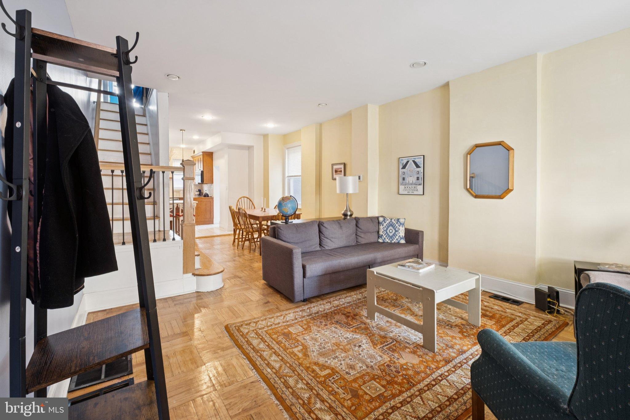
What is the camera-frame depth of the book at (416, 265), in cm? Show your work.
Edge pixels: (400, 261), (430, 268)
Real size parallel to the image plane ≈ 31.6 cm
Size in the image = √((430 − 400)² + (268 − 261)²) = 31 px
Focal length ≈ 260 px
Distance = focal length × real size / size in the image = 260 × 31.6 / 31 = 265.0 cm
